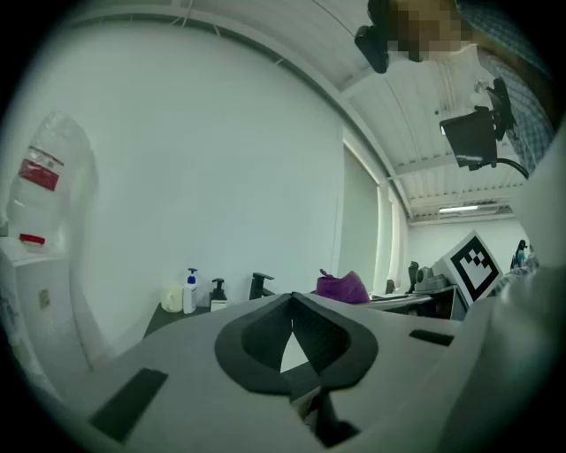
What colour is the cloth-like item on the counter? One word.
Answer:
Purple
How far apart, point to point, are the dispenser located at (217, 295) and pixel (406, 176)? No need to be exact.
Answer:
3.3 meters.
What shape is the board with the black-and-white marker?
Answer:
The board is square, tilted to look like a diamond.
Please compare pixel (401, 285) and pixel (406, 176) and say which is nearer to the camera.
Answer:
Pixel (406, 176).
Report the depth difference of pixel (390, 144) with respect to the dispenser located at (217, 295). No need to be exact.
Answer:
1.1 meters.
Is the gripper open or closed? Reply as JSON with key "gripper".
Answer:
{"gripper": "open"}
